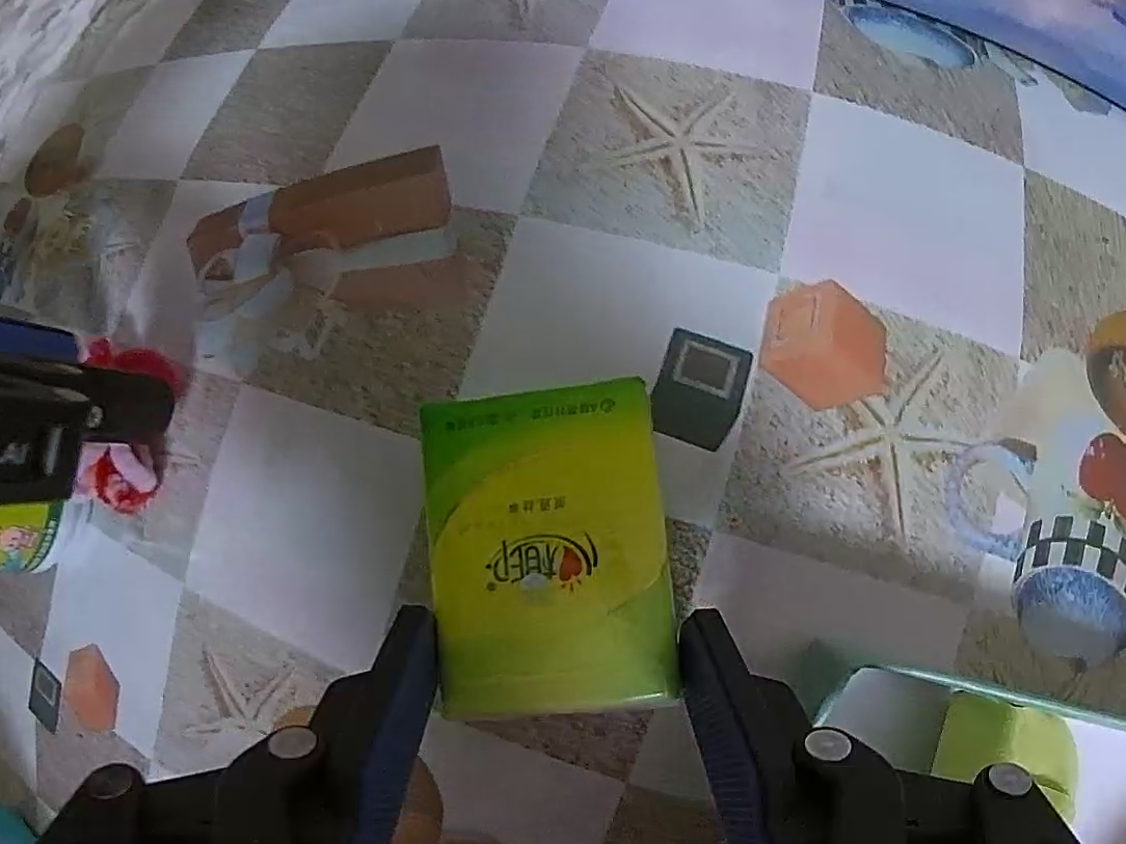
the green plastic-wrapped tissue pack how wide

2 inches.

distance camera the green plastic-wrapped tissue pack
[A] 10 inches
[B] 5 inches
[C] 22 inches

B

Give me the direct distance from the green plastic-wrapped tissue pack at (545, 543) to the table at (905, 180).
[A] 5 inches
[B] 9 inches
[C] 31 inches
[D] 17 inches

A

Compute the depth of the table in camera coordinates.
[A] 6 inches
[B] 23 inches
[C] 11 inches

A

